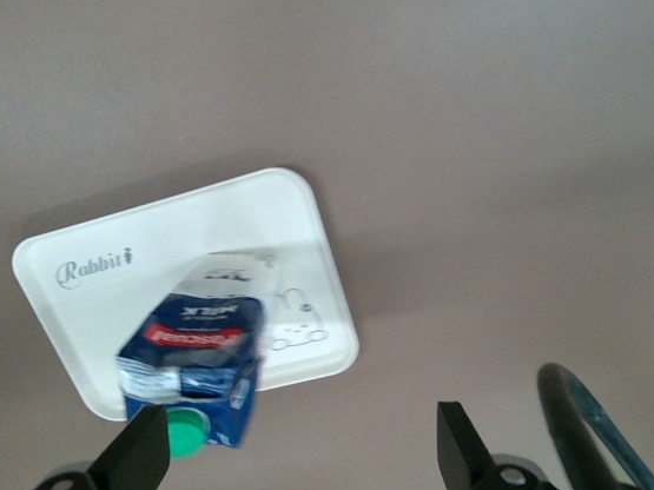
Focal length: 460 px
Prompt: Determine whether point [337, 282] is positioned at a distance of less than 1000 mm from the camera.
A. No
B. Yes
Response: B

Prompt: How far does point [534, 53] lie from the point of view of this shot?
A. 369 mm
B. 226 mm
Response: A

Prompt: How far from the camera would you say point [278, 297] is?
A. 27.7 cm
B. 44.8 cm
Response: B

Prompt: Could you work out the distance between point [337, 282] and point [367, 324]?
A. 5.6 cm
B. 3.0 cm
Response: A

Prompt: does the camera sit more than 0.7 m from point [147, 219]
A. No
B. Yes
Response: A

